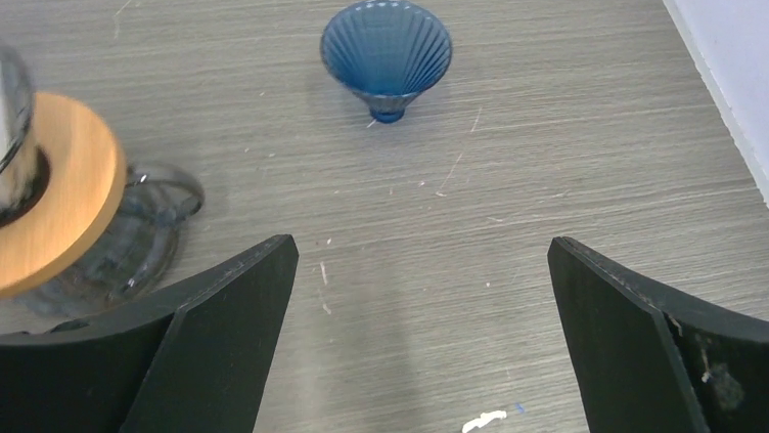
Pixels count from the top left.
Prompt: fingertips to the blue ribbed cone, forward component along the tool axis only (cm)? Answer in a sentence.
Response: Ignoring sideways offset, the blue ribbed cone is ahead of the fingertips along the tool axis by 23.7 centimetres.

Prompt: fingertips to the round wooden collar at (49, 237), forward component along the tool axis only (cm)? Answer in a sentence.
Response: Ignoring sideways offset, the round wooden collar is ahead of the fingertips along the tool axis by 4.1 centimetres.

